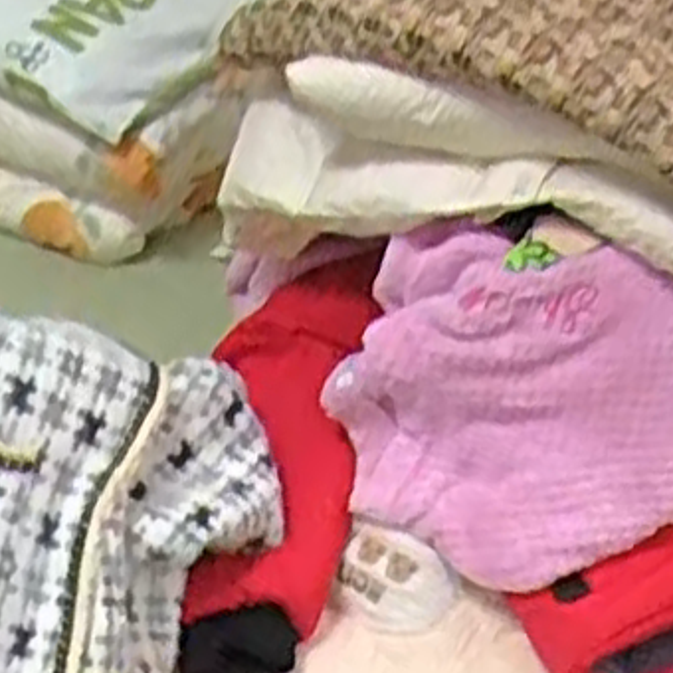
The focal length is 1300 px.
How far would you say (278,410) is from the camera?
3.250 ft

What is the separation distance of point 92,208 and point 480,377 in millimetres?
639

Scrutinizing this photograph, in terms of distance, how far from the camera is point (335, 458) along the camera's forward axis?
96.3 centimetres

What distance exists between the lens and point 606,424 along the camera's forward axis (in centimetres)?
87.1

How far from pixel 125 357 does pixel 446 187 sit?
25.2cm

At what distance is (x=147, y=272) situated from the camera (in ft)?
4.706

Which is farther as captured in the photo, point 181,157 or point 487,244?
point 181,157

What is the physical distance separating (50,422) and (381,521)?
0.242 meters

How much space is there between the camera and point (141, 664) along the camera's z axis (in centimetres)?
84.4

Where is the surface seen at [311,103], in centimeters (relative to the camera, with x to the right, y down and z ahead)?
(-1.7, -17.0, 98.2)

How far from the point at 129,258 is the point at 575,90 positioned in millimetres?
717

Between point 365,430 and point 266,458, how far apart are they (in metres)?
0.075

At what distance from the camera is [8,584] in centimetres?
81.4

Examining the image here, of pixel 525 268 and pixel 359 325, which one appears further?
pixel 359 325

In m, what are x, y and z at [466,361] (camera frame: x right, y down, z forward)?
(0.087, 0.017, 0.873)

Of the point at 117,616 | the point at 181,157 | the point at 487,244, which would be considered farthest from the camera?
the point at 181,157

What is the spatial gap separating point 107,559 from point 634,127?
0.428m

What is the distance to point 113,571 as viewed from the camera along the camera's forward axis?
0.821 metres

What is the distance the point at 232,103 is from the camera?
135.4 cm

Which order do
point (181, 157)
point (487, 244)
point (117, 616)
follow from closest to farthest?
point (117, 616)
point (487, 244)
point (181, 157)

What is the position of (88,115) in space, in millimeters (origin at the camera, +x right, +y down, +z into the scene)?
(-242, -215, 1329)

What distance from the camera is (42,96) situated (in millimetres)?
1340
